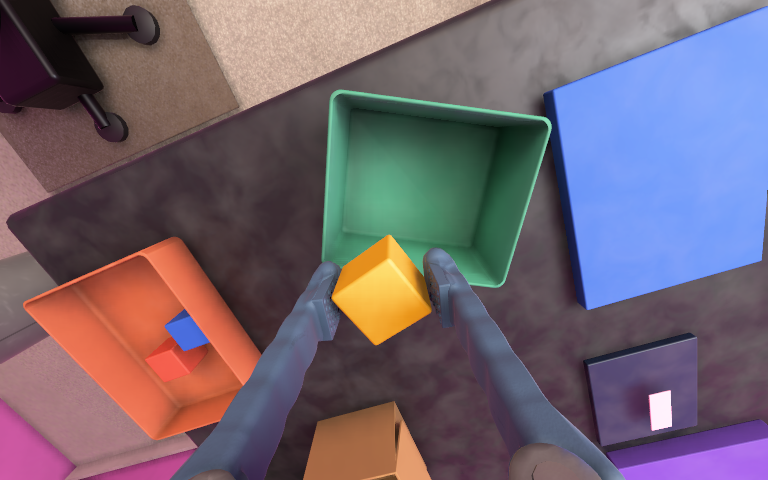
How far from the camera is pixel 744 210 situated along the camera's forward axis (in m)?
0.276

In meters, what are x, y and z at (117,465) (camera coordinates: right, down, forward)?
(-1.447, 1.224, 1.514)

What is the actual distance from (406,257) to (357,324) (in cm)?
4.8

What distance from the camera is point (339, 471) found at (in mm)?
331

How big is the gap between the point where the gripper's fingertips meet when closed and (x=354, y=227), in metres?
0.138

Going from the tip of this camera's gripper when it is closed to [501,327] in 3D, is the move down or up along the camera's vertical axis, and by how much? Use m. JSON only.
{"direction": "down", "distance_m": 0.085}

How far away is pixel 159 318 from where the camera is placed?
34.8 centimetres

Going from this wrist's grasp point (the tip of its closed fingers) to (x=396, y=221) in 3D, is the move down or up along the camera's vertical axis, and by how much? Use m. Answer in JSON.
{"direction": "up", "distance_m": 0.045}

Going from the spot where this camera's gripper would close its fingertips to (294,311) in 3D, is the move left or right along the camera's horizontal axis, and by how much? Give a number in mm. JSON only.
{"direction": "left", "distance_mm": 44}

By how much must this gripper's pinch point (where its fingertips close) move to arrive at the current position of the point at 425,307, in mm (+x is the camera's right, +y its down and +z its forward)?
(21, 9, -34)

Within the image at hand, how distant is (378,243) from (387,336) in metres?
0.052

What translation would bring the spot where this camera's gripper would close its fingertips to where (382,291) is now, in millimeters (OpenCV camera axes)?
(-1, 1, -36)

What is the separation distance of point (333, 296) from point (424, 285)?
53 millimetres

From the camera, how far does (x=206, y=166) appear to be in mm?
287

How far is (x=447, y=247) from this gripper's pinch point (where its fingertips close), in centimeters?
14.3

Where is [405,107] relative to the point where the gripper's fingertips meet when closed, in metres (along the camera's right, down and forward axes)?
(0.016, -0.124, 0.033)

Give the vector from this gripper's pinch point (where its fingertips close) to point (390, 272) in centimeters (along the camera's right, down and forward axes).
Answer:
(0.3, -0.9, -4.0)

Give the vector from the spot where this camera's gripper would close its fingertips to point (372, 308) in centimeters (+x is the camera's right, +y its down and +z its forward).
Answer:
(-0.6, 1.0, -3.3)

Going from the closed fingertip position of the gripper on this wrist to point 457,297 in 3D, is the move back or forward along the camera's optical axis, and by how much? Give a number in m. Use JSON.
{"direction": "back", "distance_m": 0.049}

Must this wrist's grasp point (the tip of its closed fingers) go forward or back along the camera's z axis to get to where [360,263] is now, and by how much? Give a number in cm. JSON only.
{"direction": "back", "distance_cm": 2.0}
